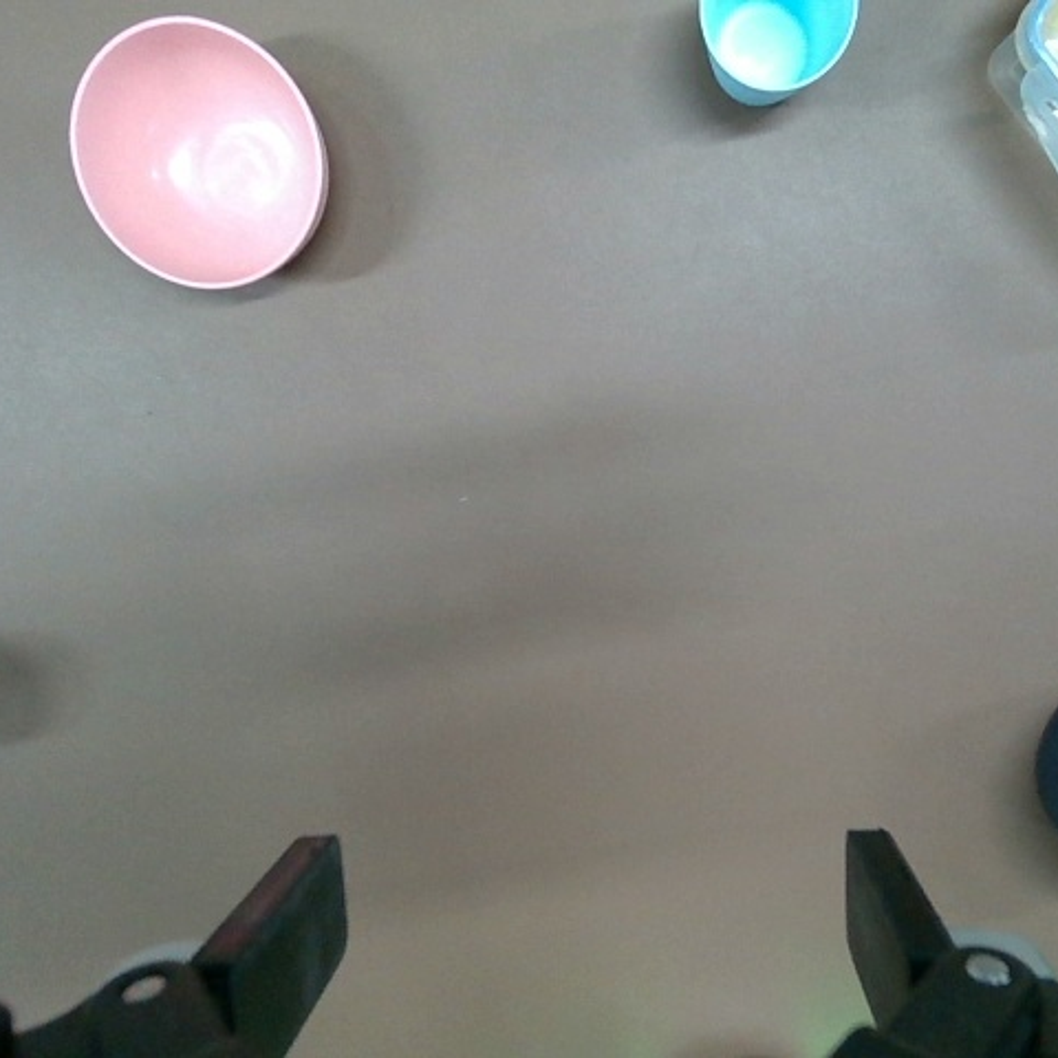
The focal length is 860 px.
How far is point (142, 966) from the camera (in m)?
0.107
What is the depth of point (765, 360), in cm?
52.7
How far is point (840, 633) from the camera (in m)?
0.574
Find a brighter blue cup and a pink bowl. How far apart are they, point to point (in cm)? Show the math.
Brighter blue cup: pixel (770, 45), depth ≈ 47.7 cm
Pink bowl: pixel (197, 137), depth ≈ 48.7 cm
Gap in the image plane ≈ 33.2 cm
Depth gap = 48.7 - 47.7 = 1.0 cm
Distance = sqrt(gap in the image plane^2 + depth gap^2) = sqrt(33.2^2 + 1.0^2) = 33.2 cm
